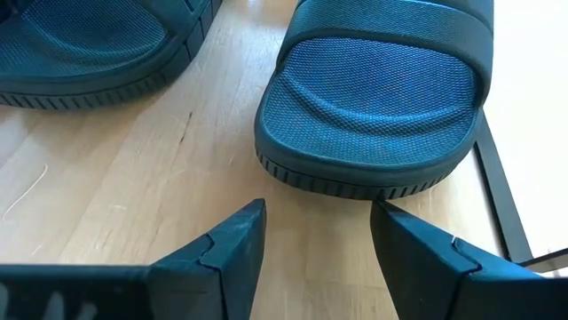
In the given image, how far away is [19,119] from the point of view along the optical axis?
0.146m

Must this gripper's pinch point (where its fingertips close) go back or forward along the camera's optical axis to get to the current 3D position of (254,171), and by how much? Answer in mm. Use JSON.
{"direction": "forward", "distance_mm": 29}

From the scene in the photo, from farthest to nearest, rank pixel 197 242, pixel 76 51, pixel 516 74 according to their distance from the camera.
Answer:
pixel 516 74 → pixel 76 51 → pixel 197 242

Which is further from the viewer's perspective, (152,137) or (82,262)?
(152,137)

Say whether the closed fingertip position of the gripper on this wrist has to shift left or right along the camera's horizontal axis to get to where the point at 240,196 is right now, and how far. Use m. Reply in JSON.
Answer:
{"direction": "left", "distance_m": 0.031}

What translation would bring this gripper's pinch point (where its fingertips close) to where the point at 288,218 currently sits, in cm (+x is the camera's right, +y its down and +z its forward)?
(-0.9, 0.5, 1.6)

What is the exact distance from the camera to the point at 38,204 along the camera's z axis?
4.76 inches

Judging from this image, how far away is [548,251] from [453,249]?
9.4 centimetres

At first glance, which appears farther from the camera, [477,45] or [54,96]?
[54,96]

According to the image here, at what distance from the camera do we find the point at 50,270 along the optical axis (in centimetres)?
3.5

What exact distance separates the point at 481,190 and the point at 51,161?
207 millimetres

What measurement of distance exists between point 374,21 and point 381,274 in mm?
82

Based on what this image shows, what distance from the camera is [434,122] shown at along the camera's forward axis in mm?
106

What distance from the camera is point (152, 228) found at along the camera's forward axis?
118 mm

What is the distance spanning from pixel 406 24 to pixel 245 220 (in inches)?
3.25

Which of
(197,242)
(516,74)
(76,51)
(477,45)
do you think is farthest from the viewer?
(516,74)

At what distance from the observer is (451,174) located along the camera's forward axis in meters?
0.144

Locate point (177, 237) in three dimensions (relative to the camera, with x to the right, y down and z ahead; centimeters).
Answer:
(-4.5, 3.0, 11.7)

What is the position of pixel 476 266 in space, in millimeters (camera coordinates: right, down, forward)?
(40, 22, 60)

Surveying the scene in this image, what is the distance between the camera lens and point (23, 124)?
14.4 cm

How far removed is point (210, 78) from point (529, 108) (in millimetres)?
199

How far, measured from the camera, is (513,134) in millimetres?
164

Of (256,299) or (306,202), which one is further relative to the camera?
(306,202)

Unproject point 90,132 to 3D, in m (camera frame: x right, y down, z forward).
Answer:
(-0.100, -0.016, 0.145)

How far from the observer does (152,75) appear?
0.492 ft

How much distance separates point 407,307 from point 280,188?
73mm

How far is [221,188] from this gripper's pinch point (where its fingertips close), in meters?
0.046
